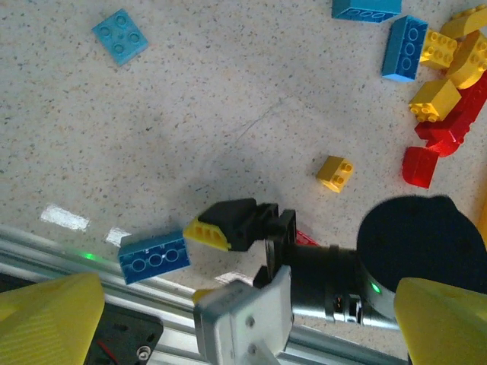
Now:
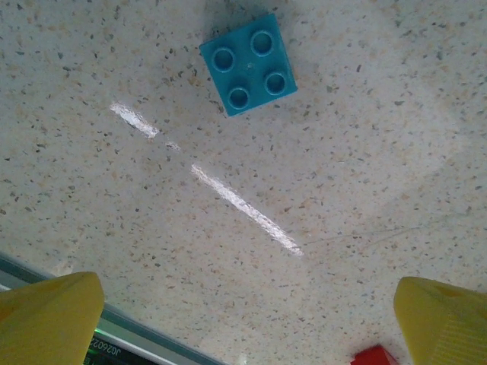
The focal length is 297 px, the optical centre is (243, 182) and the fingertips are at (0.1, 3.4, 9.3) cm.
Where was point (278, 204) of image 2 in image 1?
[170, 123]
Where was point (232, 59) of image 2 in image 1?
[109, 30]
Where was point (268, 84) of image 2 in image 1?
[132, 40]
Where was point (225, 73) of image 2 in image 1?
[108, 39]
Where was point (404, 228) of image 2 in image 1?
[251, 121]
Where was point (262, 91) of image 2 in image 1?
[130, 44]
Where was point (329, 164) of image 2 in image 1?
[188, 89]
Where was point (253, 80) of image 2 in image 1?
[124, 39]
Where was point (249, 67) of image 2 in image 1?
[119, 33]
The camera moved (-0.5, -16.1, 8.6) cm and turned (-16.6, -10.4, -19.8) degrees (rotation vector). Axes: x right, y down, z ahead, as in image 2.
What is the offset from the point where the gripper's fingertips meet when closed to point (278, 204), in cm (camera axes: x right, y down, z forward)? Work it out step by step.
Same point in image 1: (170, 123)
Lens distortion: small
With the camera's turn undone = (170, 123) rotated by (16.6, 10.4, 19.8) degrees = (262, 14)
Shift in y = 14 − 204 = -190 px
Pixels from centre = 14 − 182 = -168 px
Depth = (focal length × move down − pixels from centre × move ahead) / shift = (297 × (-16.1) − (-168) × 8.6) / (-190) = (-4781.7 − (-1444.8)) / (-190) = -3336.9 / (-190) = 17.6 cm
Right of the camera = (x − centre x) × depth / focal length = (278 − 243) × 17.6 / 297 = 2.1 cm
Down from the camera = (y − centre y) × depth / focal length = (204 − 182) × 17.6 / 297 = 1.3 cm
From the fingertips = (right, down, depth) − fingertips = (2.1, 1.3, 17.6) − (0.1, 3.4, 9.3) = (2.0, -2.1, 8.3) cm
If I closed now, would that point be between the fingertips? no
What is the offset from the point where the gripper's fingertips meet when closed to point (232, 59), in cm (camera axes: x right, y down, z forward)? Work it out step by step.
Same point in image 1: (109, 30)
Lens distortion: small
With the camera's turn undone = (109, 30) rotated by (16.6, 10.4, 19.8) degrees = (230, -125)
Shift in y = -125 − 59 = -184 px
Pixels from centre = -125 − 182 = -307 px
Depth = (focal length × move down − pixels from centre × move ahead) / shift = (297 × (-16.1) − (-307) × 8.6) / (-184) = (-4781.7 − (-2640.2)) / (-184) = -2141.5 / (-184) = 11.6 cm
Right of the camera = (x − centre x) × depth / focal length = (232 − 243) × 11.6 / 297 = -0.4 cm
Down from the camera = (y − centre y) × depth / focal length = (59 − 182) × 11.6 / 297 = -4.8 cm
From the fingertips = (right, down, depth) − fingertips = (-0.4, -4.8, 11.6) − (0.1, 3.4, 9.3) = (-0.5, -8.2, 2.3) cm
If I closed now, would that point be between the fingertips? no
